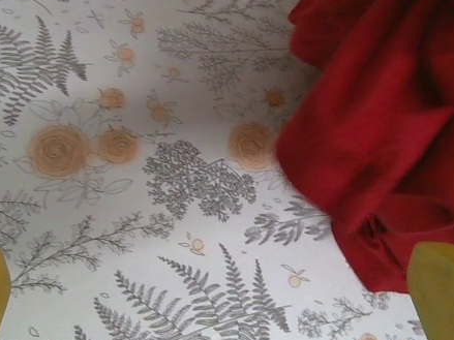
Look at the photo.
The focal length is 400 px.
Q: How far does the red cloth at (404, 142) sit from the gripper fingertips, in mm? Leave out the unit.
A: 91
